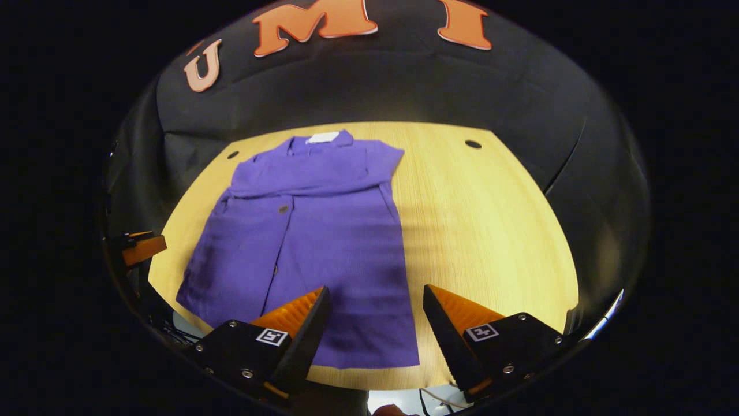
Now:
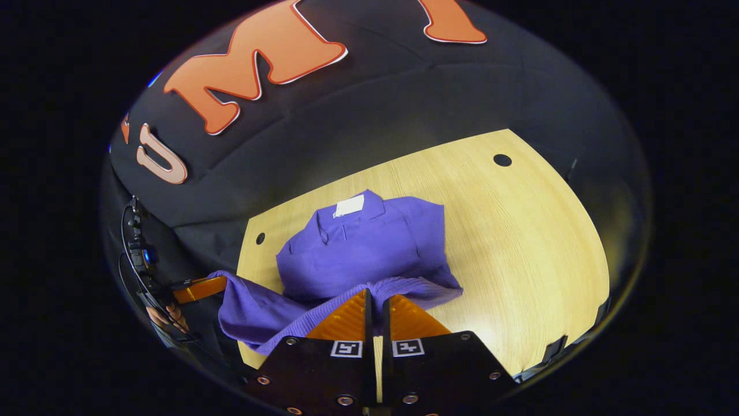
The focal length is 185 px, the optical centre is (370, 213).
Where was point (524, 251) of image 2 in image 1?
[474, 202]
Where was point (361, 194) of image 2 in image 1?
[337, 131]
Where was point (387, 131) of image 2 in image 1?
[380, 92]
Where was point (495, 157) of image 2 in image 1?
[467, 141]
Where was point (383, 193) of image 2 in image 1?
[356, 139]
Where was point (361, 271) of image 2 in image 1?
[307, 177]
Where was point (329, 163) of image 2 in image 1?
[324, 106]
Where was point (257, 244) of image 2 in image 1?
[227, 158]
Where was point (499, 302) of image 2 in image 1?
[438, 236]
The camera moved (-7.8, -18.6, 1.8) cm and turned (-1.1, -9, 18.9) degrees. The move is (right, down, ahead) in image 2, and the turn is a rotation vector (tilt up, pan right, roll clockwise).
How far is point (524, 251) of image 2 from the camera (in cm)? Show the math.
Match in image 1: (474, 202)
Lens distortion: too large to triangulate
Depth by eye ≈ 26.6 cm
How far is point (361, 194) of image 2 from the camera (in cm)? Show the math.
Match in image 1: (337, 131)
Lens distortion: too large to triangulate
Depth by eye ≈ 49.3 cm
